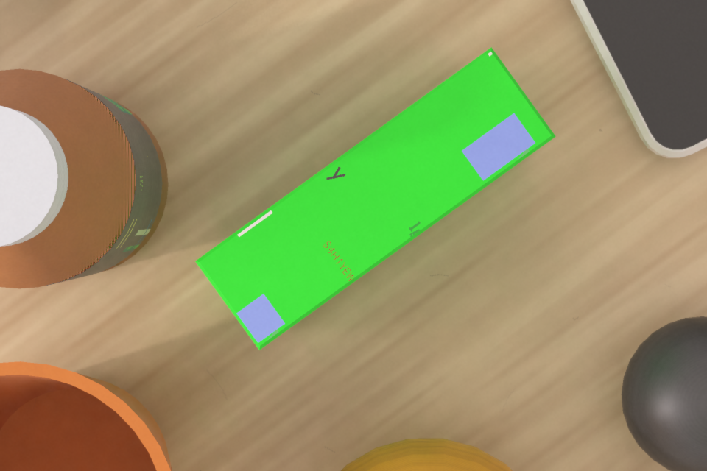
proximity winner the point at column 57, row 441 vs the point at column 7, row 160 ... point at column 7, row 160
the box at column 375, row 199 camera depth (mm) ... 401
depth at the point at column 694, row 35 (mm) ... 463
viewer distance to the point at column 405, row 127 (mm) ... 401
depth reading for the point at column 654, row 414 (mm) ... 437
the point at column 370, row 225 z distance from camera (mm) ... 401
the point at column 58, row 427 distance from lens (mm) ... 470
